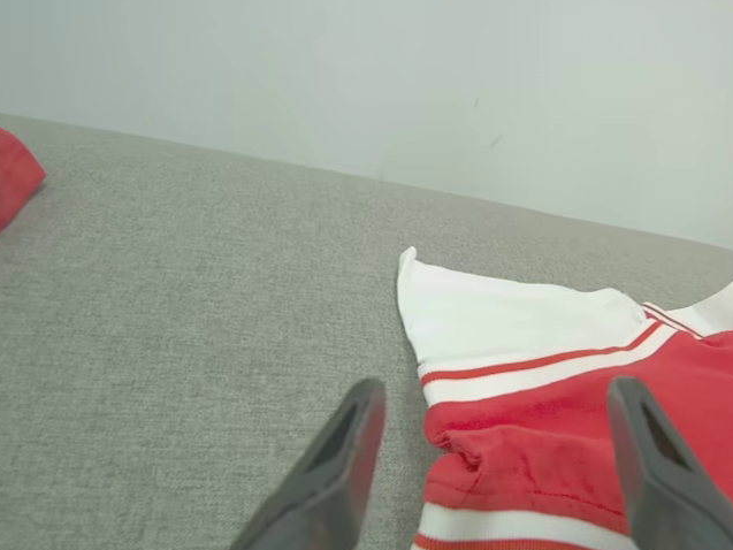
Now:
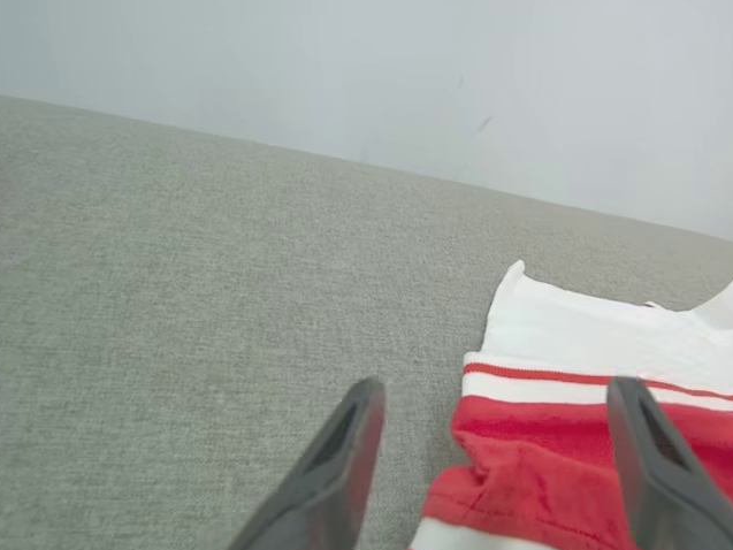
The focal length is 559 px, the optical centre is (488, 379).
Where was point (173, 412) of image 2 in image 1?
[223, 390]
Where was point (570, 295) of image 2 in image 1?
[573, 295]
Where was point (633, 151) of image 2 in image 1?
[639, 166]
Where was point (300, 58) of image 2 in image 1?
[323, 84]
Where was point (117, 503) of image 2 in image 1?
[179, 462]
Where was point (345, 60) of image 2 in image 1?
[365, 85]
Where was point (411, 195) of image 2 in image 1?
[427, 207]
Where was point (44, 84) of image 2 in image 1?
[87, 111]
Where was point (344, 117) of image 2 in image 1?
[364, 139]
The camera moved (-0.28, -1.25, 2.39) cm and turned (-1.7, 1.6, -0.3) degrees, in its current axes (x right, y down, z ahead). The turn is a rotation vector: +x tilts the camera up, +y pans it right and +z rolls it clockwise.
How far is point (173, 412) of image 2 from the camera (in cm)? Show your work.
Same point in image 1: (223, 390)
Lens distortion: small
Corrected for the turn = (223, 390) rotated by (1.7, -1.6, 0.3) degrees = (204, 372)
Disparity in y = 372 - 412 = -40 px
Pixels from centre = 372 - 379 = -7 px
Depth = (focal length × move down - pixels from centre × move ahead) / disparity = (559 × (-1.25) - (-7) × 2.39) / (-40) = (-698.75 - (-16.73)) / (-40) = -682.02 / (-40) = 17.1 cm
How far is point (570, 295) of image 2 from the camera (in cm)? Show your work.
Same point in image 1: (573, 295)
Lens distortion: small
Corrected for the turn = (573, 295) rotated by (1.7, -1.6, 0.3) degrees = (558, 279)
Disparity in y = 279 - 295 = -16 px
Pixels from centre = 279 - 379 = -100 px
Depth = (focal length × move down - pixels from centre × move ahead) / disparity = (559 × (-1.25) - (-100) × 2.39) / (-16) = (-698.75 - (-239)) / (-16) = -459.75 / (-16) = 28.7 cm
